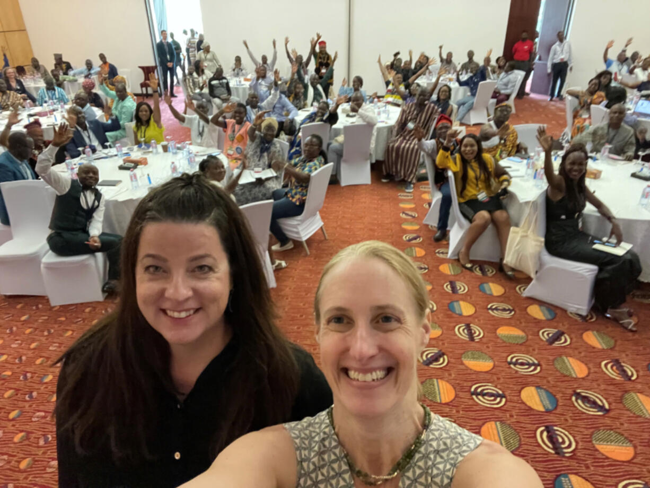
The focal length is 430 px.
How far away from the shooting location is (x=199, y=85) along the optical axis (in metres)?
9.31

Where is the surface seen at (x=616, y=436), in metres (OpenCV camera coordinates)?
(1.70, 1.12, 2.49)

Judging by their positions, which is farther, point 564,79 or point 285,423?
point 564,79

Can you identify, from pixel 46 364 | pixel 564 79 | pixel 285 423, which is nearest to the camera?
pixel 285 423

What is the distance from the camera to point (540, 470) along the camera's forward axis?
2307mm

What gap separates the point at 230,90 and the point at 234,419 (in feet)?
27.8

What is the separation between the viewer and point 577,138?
5090mm

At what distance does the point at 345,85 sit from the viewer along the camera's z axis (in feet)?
28.6

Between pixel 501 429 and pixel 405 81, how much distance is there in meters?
7.94

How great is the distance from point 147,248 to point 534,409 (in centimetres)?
259

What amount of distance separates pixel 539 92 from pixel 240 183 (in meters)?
10.9

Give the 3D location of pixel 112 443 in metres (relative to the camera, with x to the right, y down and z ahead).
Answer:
(-0.57, 0.54, 1.16)

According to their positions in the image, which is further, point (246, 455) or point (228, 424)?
point (228, 424)

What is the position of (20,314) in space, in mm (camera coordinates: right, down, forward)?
(-2637, 613, 3703)

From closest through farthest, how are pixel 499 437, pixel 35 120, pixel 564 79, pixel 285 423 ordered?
pixel 285 423 < pixel 499 437 < pixel 35 120 < pixel 564 79

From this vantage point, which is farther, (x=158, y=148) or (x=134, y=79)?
(x=134, y=79)

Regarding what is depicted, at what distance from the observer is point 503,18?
11.0 m

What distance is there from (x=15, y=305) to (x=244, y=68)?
29.4 ft

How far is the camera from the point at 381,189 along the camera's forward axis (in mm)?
6301

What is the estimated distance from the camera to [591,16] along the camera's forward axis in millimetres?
10688

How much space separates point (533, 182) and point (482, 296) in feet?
4.11

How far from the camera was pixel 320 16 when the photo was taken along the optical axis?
37.2 ft

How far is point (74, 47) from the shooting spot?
12.4 m
